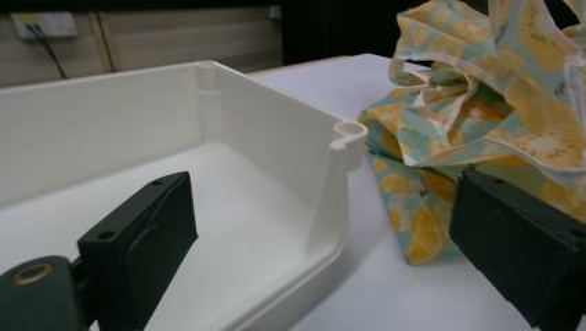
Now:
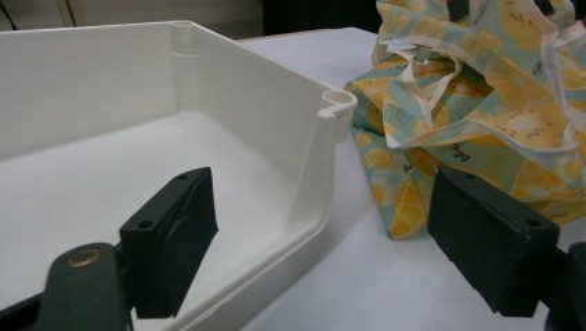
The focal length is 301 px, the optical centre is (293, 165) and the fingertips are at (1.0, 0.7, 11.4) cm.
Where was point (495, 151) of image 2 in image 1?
[515, 171]
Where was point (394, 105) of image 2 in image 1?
[408, 129]
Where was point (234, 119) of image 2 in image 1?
[253, 149]
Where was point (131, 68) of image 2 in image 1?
[161, 106]
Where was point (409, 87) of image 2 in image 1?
[423, 112]
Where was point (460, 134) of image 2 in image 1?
[480, 155]
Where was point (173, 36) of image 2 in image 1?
[198, 76]
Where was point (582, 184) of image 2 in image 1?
out of view
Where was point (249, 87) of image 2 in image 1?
[267, 120]
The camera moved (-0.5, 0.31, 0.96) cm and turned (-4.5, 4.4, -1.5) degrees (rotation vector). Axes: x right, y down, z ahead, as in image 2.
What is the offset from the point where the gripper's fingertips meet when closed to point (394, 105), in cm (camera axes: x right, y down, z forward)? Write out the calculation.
Match in image 1: (408, 129)
Lens distortion: small
With the camera's turn undone = (408, 129) rotated by (4.5, -4.4, 1.5) degrees = (385, 109)
Disparity in x = 385 - 394 = -9 px, too small to triangulate
Estimated depth ≈ 22.0 cm
Right of the camera = (x - centre x) × depth / focal length = (394 - 293) × 22.0 / 301 = 7.4 cm
Down from the camera = (y - centre y) × depth / focal length = (105 - 165) × 22.0 / 301 = -4.4 cm
Offset = (right, down, depth) - fingertips = (7.4, -4.4, 22.0) - (1.0, 0.7, 11.4) = (6.4, -5.1, 10.6) cm
Between the fingers? no
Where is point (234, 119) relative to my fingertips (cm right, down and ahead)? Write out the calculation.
Match in image 1: (253, 149)
Lens distortion: small
With the camera's turn undone = (253, 149) rotated by (4.5, -4.4, 1.5) degrees = (230, 123)
Disparity in x = 230 - 234 = -4 px, too small to triangulate
Estimated depth ≈ 25.6 cm
Right of the camera = (x - centre x) × depth / focal length = (234 - 293) × 25.6 / 301 = -5.0 cm
Down from the camera = (y - centre y) × depth / focal length = (119 - 165) × 25.6 / 301 = -3.9 cm
Offset = (right, down, depth) - fingertips = (-5.0, -3.9, 25.6) - (1.0, 0.7, 11.4) = (-6.0, -4.6, 14.2) cm
Between the fingers? no
